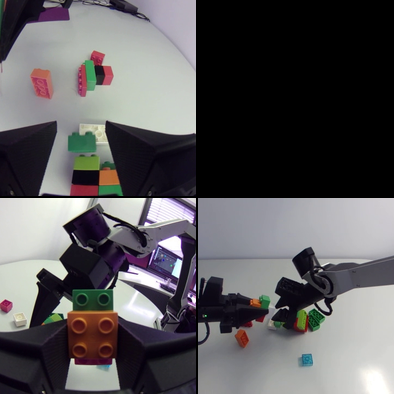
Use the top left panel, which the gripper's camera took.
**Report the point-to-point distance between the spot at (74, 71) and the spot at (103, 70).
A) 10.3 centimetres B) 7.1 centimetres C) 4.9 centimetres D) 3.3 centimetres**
B

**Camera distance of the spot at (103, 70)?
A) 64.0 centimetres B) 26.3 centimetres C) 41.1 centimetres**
B

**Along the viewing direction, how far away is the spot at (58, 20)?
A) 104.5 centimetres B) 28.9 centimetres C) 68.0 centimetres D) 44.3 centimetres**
D

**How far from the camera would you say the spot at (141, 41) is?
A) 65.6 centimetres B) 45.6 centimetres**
B

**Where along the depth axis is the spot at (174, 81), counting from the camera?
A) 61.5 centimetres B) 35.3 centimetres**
B

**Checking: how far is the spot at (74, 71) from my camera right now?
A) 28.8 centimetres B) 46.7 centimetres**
A

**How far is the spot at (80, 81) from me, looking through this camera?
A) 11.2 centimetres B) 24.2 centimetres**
B

